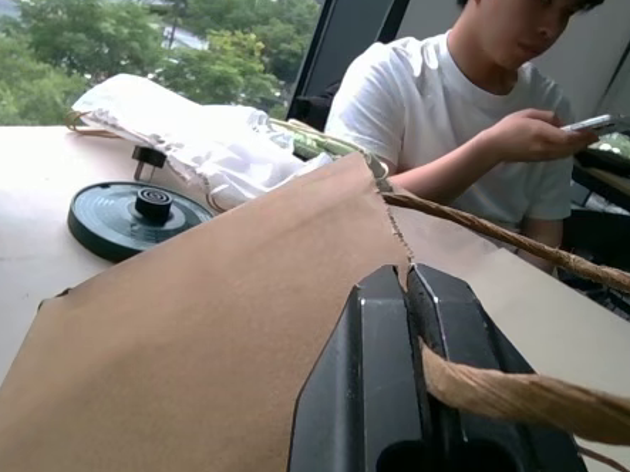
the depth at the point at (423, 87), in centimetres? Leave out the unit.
96.7
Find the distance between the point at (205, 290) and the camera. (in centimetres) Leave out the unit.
15.6
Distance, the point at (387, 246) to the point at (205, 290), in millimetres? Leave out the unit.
58
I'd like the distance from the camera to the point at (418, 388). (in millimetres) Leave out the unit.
64
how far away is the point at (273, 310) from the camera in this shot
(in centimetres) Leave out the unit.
12.9
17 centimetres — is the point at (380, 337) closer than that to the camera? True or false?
True
